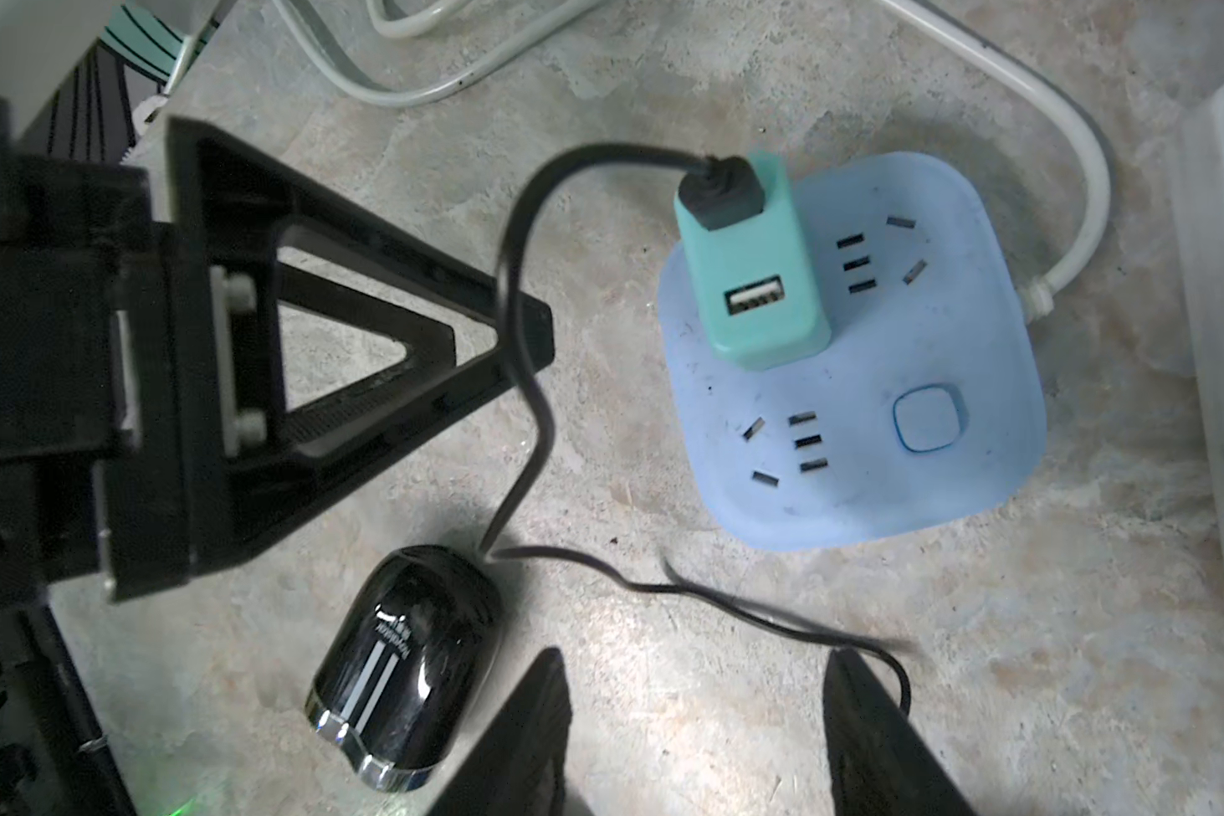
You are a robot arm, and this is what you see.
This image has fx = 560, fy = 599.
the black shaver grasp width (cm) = 5.1
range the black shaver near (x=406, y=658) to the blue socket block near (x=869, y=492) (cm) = 16.3
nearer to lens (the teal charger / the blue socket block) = teal charger
